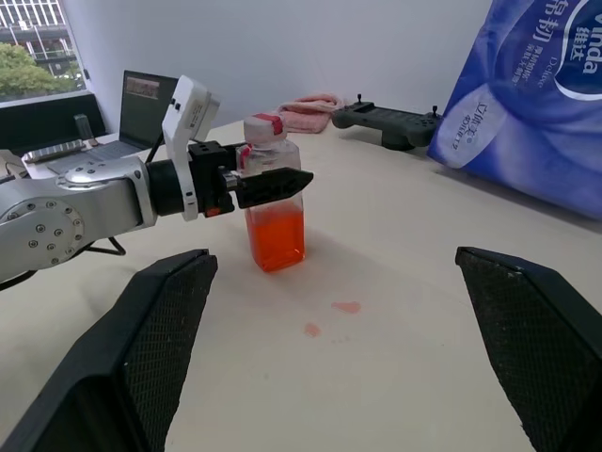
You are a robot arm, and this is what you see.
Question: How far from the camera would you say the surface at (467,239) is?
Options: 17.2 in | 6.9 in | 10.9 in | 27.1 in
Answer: 17.2 in

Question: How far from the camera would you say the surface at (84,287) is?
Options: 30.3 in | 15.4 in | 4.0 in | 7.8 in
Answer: 15.4 in

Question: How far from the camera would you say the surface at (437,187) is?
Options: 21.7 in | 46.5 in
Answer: 21.7 in

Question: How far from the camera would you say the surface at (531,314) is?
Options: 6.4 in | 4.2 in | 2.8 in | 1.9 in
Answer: 2.8 in

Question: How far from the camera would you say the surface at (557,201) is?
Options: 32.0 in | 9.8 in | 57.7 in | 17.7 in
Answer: 17.7 in

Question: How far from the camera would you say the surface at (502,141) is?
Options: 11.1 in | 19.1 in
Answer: 19.1 in

